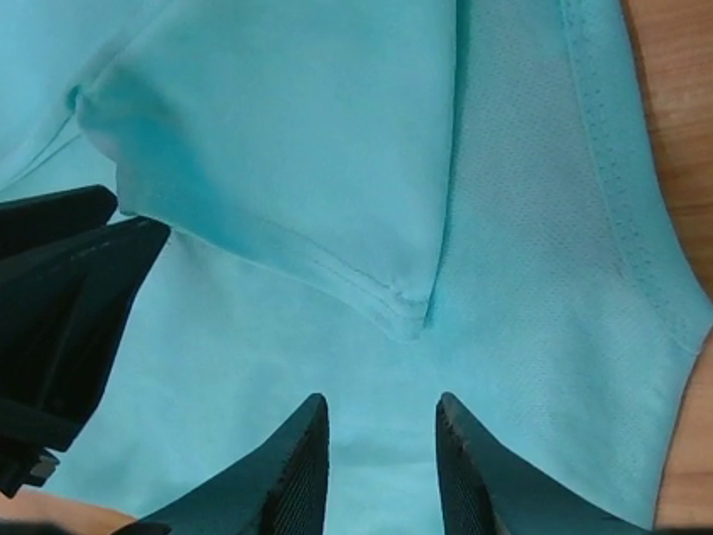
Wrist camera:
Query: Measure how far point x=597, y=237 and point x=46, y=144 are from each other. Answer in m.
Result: They're about 0.262 meters apart.
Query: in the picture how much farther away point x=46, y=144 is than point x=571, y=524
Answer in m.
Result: Looks like 0.249 meters.
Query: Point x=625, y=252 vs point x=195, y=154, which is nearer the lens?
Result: I'd say point x=625, y=252.
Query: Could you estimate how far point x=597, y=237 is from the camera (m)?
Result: Roughly 0.176 meters.
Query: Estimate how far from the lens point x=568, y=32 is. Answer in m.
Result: It's roughly 0.162 meters from the lens.
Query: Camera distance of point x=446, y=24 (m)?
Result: 0.178 meters from the camera.
